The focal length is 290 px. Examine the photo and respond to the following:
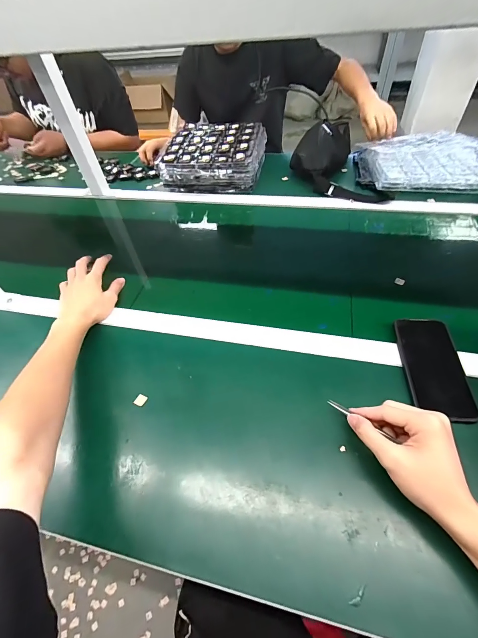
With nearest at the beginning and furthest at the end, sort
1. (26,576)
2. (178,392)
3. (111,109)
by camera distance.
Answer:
(26,576)
(178,392)
(111,109)

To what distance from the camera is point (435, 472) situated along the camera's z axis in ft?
0.950

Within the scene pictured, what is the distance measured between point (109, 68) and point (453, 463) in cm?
142.1

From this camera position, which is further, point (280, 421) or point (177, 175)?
point (177, 175)

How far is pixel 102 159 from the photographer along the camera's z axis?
1.021 m

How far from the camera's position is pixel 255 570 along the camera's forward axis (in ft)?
1.043

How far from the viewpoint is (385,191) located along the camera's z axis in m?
0.734

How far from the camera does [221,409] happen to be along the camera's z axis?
479 mm

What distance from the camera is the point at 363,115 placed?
89.9cm

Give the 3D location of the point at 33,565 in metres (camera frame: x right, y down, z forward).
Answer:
(-0.160, 0.192, 0.226)

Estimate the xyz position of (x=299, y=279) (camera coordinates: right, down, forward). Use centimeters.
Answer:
(32.2, -21.1, 153.7)

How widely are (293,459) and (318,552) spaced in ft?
0.476

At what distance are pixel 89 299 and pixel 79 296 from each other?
0.017 metres

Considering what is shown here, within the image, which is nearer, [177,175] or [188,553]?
[188,553]

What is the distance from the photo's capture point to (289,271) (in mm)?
1525

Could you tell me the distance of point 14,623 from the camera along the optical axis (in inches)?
7.17

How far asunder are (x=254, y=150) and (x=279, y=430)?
0.728 metres

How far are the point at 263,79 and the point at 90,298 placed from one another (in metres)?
1.035

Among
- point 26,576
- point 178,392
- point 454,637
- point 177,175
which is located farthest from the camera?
point 177,175

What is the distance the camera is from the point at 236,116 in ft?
3.870

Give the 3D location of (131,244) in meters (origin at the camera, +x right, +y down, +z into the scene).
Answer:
(-0.375, -0.258, 1.008)

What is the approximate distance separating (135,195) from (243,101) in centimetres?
63.9

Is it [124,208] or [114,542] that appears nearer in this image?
[114,542]
